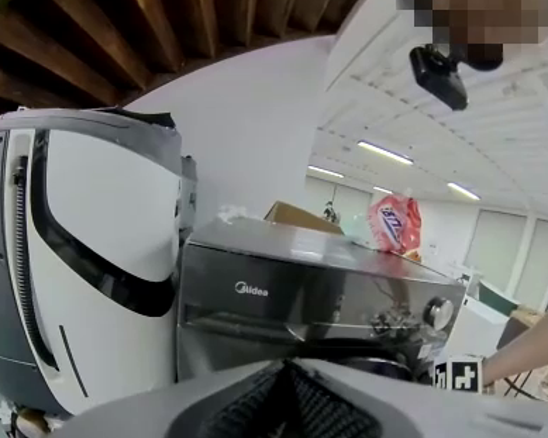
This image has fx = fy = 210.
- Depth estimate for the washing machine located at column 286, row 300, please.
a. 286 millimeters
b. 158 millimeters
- a
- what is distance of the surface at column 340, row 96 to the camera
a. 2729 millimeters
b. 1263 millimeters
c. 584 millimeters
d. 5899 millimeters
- a
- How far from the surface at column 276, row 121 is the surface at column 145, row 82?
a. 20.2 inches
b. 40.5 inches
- b
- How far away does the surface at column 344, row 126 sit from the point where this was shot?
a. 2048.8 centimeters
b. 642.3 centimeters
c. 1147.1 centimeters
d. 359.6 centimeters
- d
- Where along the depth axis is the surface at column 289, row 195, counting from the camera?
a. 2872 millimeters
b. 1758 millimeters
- b
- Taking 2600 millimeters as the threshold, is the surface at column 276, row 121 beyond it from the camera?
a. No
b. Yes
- a
